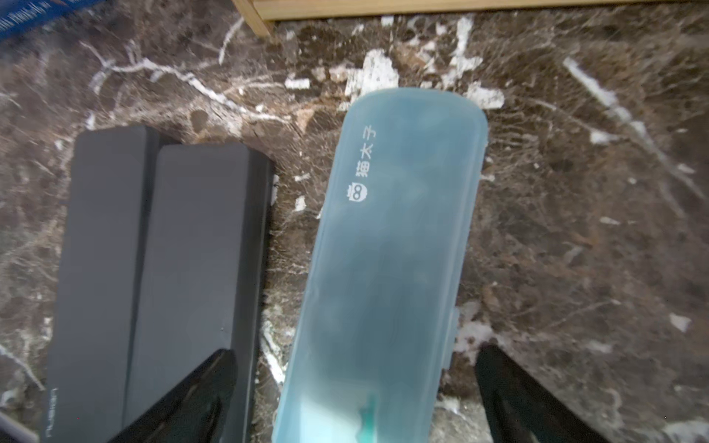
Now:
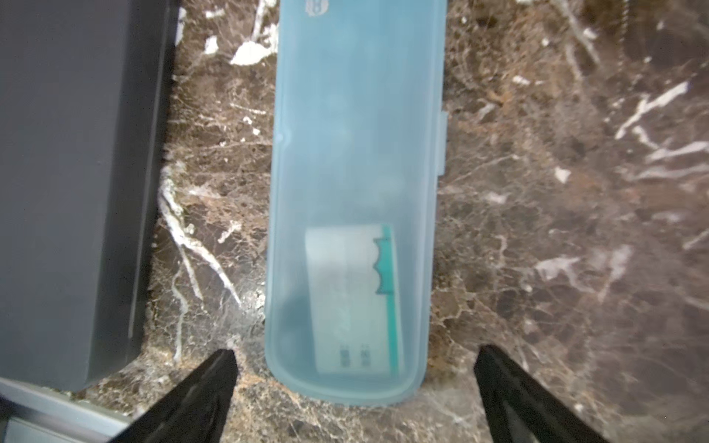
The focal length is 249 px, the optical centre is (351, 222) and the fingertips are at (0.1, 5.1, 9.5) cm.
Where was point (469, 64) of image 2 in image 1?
[547, 207]
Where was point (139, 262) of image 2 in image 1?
[248, 397]
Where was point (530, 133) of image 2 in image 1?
[631, 276]
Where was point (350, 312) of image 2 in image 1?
out of view
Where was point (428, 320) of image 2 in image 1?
out of view
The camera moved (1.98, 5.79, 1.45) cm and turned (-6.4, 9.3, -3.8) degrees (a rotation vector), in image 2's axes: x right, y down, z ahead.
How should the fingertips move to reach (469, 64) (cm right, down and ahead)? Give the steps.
In image 1: (547, 207)
Lens distortion: small
Corrected for the turn = (547, 207) rotated by (6.4, -9.3, 3.8) degrees = (491, 192)
Shift in y = 192 - 64 = 128 px
Pixels from centre = 192 - 222 = -30 px
Depth = (focal length * move down - pixels from centre * move ahead) / shift = (249 * 5.79 - (-30) * 1.45) / 128 = (1441.71 - (-43.5)) / 128 = 1485.21 / 128 = 11.6 cm
Right of the camera ~ 5.5 cm
Down from the camera ~ -6.9 cm
Offset = (right, down, depth) - fingertips = (5.5, -6.9, 11.6) - (0.1, 5.1, 9.5) = (5.4, -12.0, 2.1) cm
Would closing now pinch that exact spot? no
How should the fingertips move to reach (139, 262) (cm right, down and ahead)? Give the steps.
In image 1: (248, 397)
Lens distortion: small, but non-square pixels can throw off triangulation
Estimated depth ~ 12.8 cm
Right of the camera ~ -11.0 cm
Down from the camera ~ 1.9 cm
Offset = (right, down, depth) - fingertips = (-11.0, 1.9, 12.8) - (0.1, 5.1, 9.5) = (-11.1, -3.2, 3.3) cm
Would closing now pinch that exact spot? no
